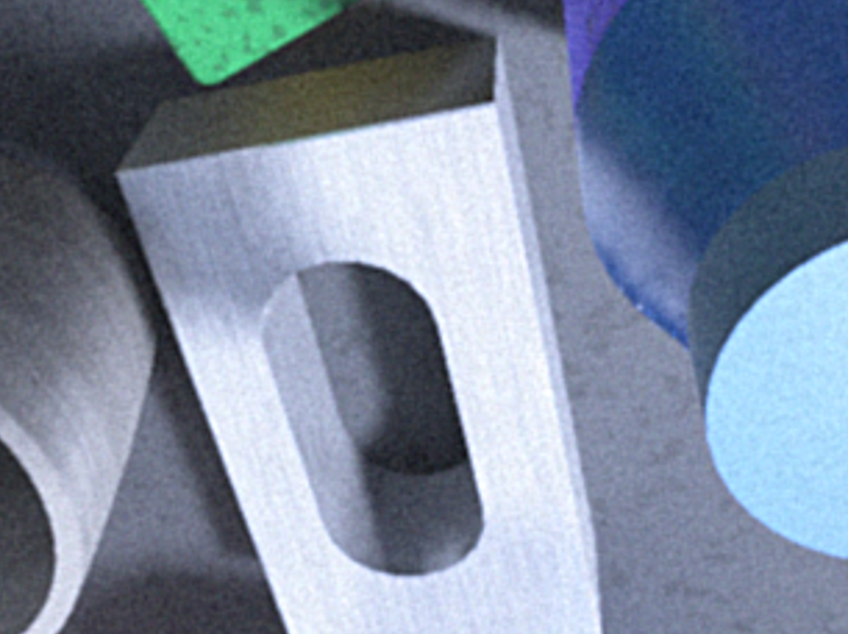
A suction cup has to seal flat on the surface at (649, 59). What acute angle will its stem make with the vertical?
roughly 69°

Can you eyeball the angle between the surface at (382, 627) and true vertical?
roughly 90°

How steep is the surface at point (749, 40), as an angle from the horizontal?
roughly 69°

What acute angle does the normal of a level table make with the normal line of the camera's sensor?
roughly 32°

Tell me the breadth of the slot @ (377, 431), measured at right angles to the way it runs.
roughly 30 millimetres

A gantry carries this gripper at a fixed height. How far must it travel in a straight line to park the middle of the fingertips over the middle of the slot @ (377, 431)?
roughly 11 millimetres

